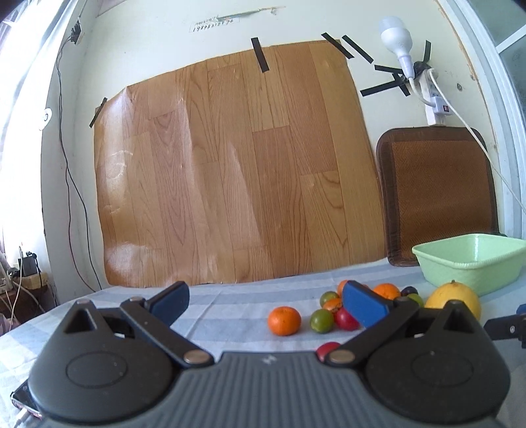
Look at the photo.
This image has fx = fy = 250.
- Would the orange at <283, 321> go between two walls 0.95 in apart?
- No
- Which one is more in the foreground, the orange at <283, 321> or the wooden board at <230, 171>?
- The orange
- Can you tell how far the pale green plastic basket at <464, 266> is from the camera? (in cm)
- Around 21.5 cm
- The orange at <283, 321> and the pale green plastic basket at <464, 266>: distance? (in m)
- Around 0.224 m
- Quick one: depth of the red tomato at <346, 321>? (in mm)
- Around 244 mm
